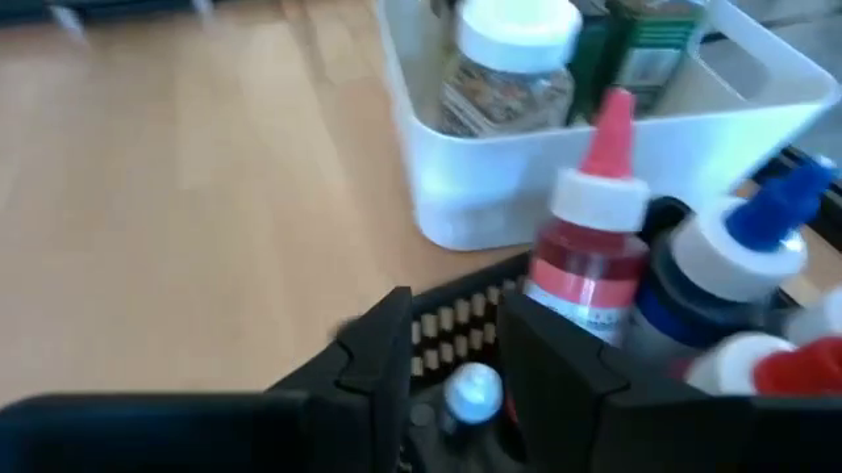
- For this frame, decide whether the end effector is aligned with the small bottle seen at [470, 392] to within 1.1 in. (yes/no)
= No
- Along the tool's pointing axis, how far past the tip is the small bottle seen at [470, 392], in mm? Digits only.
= 20
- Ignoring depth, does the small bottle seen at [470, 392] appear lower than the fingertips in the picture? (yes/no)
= Yes
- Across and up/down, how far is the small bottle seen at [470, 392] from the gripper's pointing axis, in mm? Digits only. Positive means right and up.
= 7, -44
